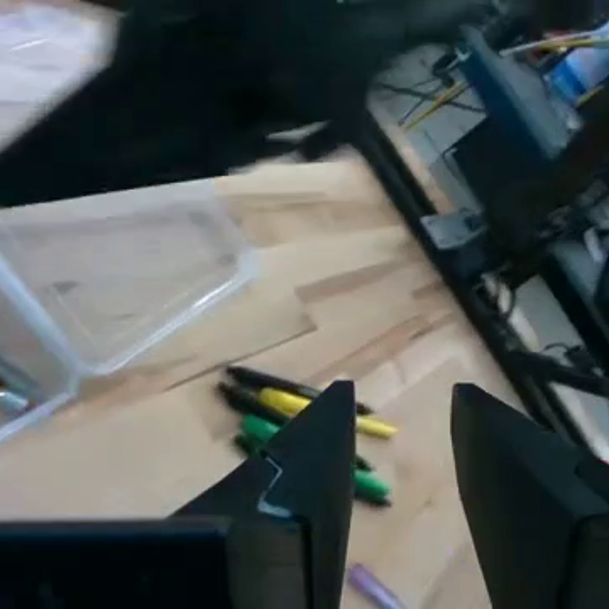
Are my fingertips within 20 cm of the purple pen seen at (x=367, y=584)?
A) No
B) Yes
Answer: A
